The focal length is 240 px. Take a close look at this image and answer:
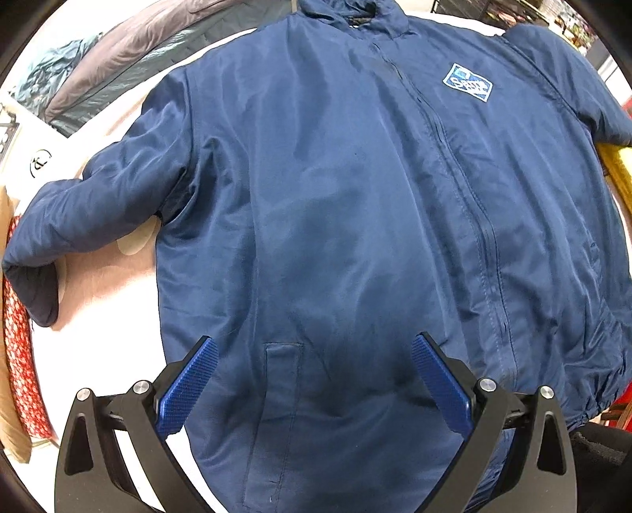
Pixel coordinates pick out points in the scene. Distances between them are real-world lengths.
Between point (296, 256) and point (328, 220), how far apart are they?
0.114 feet

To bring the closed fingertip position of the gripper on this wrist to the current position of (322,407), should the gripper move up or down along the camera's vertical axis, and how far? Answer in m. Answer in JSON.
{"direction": "down", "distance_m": 0.077}

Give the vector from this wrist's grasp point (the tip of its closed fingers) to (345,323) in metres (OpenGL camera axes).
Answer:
(0.021, -0.007, -0.039)

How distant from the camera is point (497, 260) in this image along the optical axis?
0.546 ft

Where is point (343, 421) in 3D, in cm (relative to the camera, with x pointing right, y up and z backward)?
(2.1, -12.5, -16.5)

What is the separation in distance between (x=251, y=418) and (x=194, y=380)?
114 millimetres

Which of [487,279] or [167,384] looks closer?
[167,384]

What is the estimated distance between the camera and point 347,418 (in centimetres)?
16.5

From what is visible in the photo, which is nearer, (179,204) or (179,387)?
(179,387)

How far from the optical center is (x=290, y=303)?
0.558 feet

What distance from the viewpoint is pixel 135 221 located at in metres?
0.161

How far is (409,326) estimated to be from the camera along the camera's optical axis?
170 mm

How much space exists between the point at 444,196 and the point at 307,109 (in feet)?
0.459

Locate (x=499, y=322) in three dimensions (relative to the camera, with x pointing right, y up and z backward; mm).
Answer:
(157, -49, -162)

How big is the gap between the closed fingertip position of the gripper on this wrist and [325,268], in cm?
5.2

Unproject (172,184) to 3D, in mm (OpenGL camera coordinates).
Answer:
(-112, 63, -158)

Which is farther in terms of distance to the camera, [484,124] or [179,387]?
[484,124]

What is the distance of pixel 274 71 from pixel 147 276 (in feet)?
0.806

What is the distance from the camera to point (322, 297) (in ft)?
0.557

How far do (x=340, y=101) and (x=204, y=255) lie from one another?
18.2cm

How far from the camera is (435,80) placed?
20.5 cm

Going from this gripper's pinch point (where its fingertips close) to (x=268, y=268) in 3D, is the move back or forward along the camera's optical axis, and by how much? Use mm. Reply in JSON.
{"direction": "forward", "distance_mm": 38}

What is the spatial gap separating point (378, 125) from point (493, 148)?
13.0 cm

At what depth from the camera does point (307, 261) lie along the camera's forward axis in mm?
170

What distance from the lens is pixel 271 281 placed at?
16.9 centimetres
